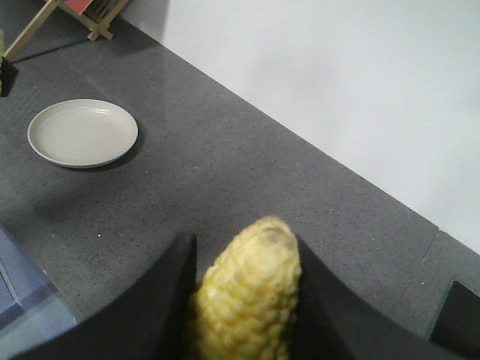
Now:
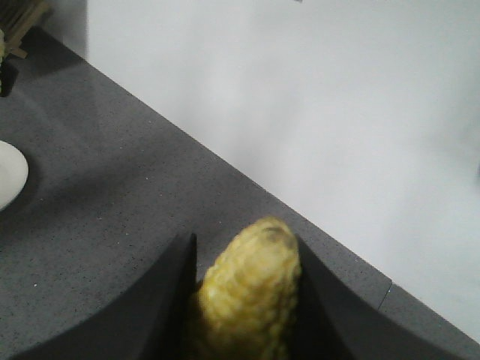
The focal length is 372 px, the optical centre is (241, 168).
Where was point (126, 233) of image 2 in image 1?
[217, 180]
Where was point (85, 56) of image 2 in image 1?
[160, 40]
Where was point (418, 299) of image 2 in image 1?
[461, 243]
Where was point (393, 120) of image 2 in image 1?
[450, 85]
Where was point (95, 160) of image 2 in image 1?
[183, 124]
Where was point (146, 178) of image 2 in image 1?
[226, 140]
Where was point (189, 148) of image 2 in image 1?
[256, 118]
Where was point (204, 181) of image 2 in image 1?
[273, 145]
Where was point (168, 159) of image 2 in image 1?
[241, 126]
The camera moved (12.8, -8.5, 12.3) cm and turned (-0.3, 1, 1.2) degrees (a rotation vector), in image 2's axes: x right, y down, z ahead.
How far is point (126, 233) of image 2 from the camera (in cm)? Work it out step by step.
In image 1: (217, 180)
Lens distortion: small
Without the rotation = (217, 180) rotated by (0.3, -1, -1.2) degrees = (211, 179)
Shift in x = 211 - 126 = 85 px
Pixels from centre = 211 - 241 = -30 px
Depth = (focal length * move right - pixels from centre * move ahead) / shift = (372 * 12.8 - (-30) * 12.3) / 85 = (4761.6 - (-369)) / 85 = 5130.6 / 85 = 60.4 cm
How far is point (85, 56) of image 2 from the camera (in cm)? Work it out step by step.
In image 1: (160, 40)
Lens distortion: small
Without the rotation = (160, 40) rotated by (0.3, -1, -1.2) degrees = (150, 39)
Shift in x = 150 - 85 = 65 px
Pixels from centre = 150 - 241 = -91 px
Depth = (focal length * move right - pixels from centre * move ahead) / shift = (372 * 12.8 - (-91) * 12.3) / 65 = (4761.6 - (-1119.3)) / 65 = 5880.9 / 65 = 90.5 cm
